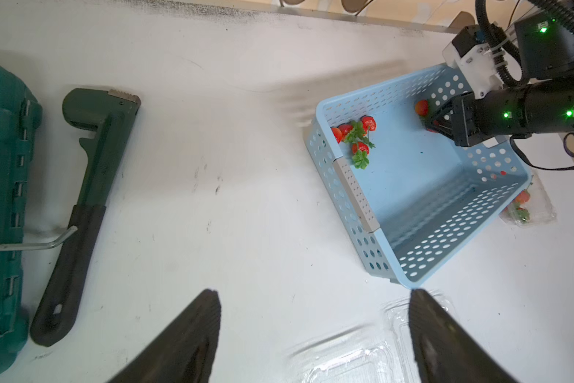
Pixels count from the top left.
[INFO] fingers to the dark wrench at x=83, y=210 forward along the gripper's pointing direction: 122 mm
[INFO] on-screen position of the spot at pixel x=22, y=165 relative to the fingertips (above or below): above
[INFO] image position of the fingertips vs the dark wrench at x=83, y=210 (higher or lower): lower
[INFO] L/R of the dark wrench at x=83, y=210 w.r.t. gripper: left
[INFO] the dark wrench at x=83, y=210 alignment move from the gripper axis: left 217 mm, then down 52 mm
